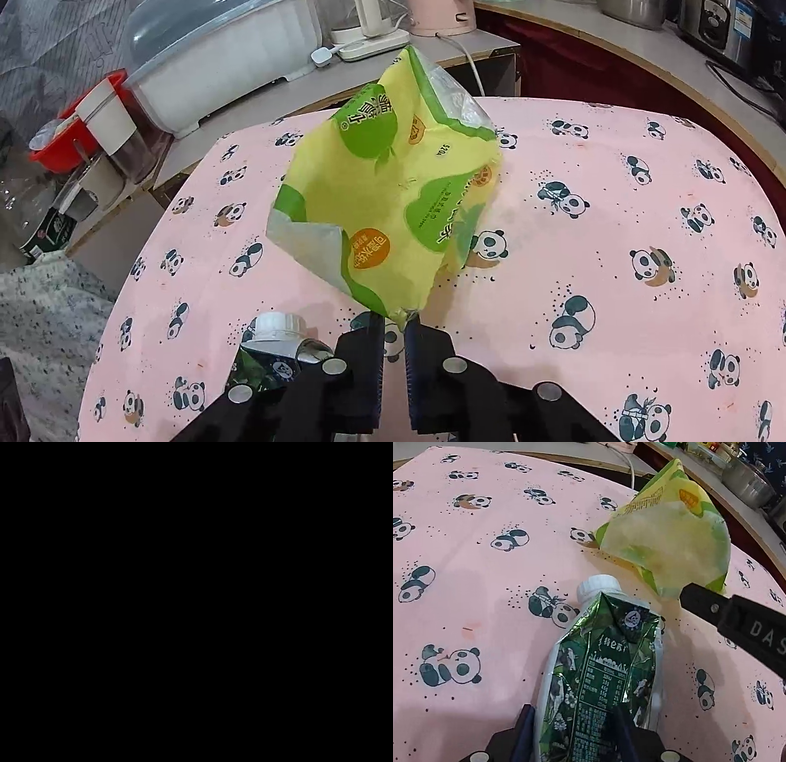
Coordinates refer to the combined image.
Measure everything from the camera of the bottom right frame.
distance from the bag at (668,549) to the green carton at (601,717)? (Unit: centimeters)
It's about 12.8 centimeters.

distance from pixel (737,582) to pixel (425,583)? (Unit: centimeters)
It's about 34.7 centimeters.

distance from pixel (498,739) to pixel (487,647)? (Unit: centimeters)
It's about 6.1 centimeters.

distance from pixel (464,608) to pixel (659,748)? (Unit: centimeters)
It's about 12.9 centimeters.

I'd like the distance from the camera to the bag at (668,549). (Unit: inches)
Its depth is about 7.0 inches.

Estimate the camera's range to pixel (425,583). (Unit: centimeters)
14.1 centimeters.

